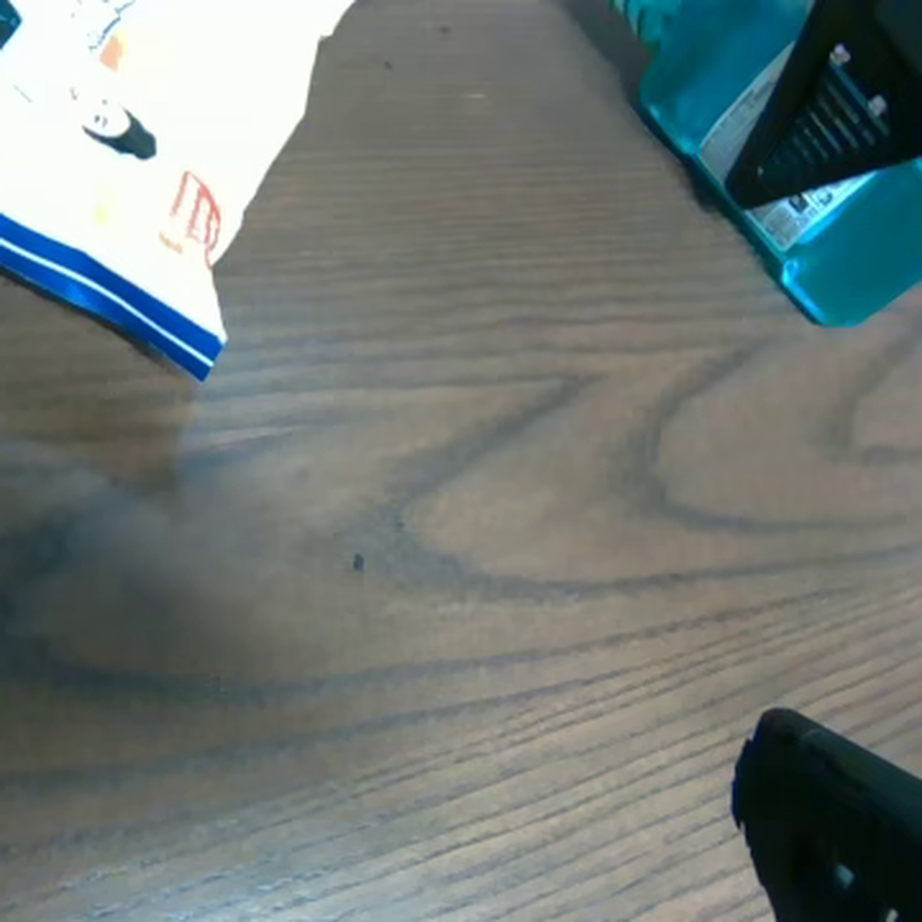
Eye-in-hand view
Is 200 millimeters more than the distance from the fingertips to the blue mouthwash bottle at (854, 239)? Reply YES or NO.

NO

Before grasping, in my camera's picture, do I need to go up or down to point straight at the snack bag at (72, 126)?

up

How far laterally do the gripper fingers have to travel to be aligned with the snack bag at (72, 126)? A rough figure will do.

left by 60 millimeters

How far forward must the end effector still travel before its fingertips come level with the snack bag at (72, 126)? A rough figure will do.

131 millimeters

